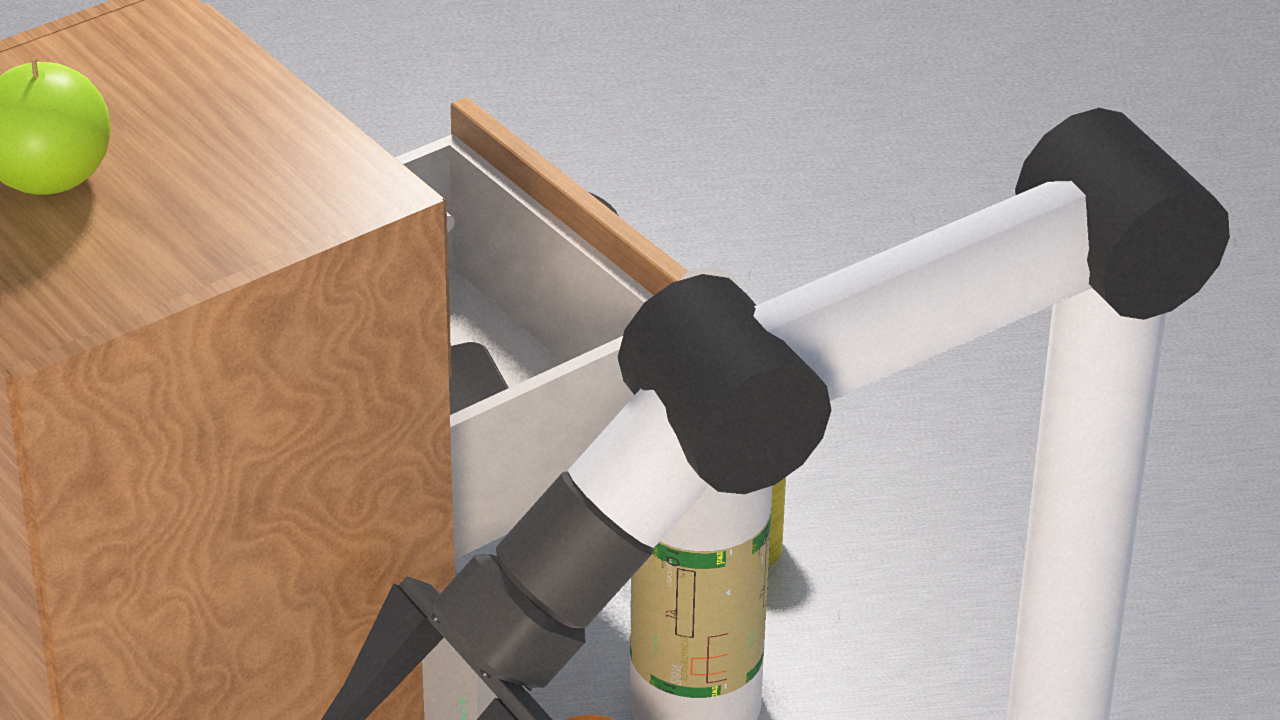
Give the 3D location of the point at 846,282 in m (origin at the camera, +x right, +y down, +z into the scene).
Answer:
(0.086, -0.032, 1.332)

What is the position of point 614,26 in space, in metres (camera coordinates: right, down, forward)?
(-0.019, -0.250, 2.407)

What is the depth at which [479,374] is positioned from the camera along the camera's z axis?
1.845 meters

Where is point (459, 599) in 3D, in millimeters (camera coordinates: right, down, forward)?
(-75, 99, 1332)

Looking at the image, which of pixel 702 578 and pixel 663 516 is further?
pixel 702 578

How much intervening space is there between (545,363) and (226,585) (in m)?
0.319

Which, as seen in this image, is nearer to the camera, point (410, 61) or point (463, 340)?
point (463, 340)

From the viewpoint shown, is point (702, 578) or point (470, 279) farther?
point (470, 279)

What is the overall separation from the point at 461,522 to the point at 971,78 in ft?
2.544

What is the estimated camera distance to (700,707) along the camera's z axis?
5.899ft

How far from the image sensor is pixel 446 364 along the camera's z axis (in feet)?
5.338

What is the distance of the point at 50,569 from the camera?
1.527m

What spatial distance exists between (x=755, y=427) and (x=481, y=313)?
0.616 meters

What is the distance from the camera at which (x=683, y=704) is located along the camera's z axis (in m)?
1.798

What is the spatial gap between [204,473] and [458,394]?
29.5 centimetres

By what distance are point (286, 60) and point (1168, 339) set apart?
0.689 metres

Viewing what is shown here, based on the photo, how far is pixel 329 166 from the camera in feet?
5.205

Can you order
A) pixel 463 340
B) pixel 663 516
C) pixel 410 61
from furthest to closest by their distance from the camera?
pixel 410 61
pixel 463 340
pixel 663 516

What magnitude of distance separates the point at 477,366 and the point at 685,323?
0.544 metres

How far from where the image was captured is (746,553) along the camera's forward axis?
173.7 centimetres

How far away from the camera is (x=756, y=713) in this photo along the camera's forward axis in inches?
72.13

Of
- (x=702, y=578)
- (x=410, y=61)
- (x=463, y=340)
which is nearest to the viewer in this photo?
(x=702, y=578)

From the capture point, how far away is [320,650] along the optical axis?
168.1cm
